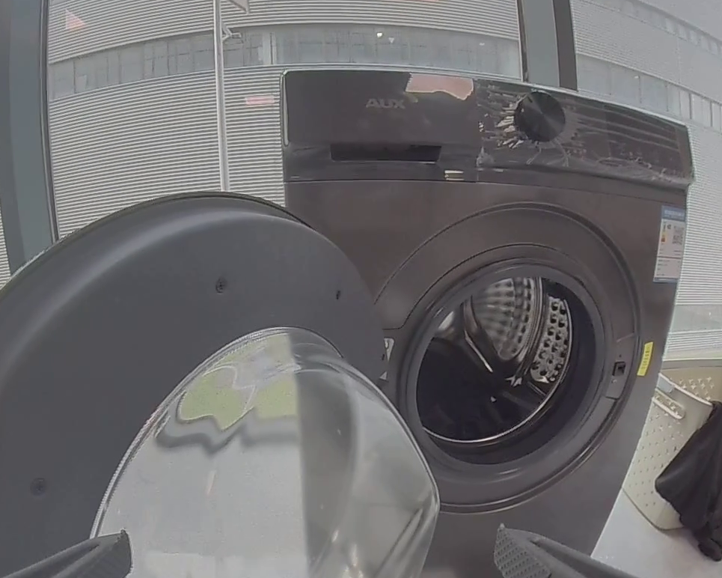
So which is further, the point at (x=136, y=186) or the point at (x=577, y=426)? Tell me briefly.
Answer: Probably the point at (x=136, y=186).
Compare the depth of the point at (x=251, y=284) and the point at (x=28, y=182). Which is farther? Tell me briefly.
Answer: The point at (x=28, y=182).
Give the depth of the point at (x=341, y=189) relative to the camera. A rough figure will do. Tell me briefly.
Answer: Depth: 424 millimeters.
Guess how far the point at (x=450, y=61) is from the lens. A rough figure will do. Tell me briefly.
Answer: Depth: 1051 millimeters.
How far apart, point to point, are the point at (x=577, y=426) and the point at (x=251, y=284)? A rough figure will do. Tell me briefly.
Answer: ~571 millimeters
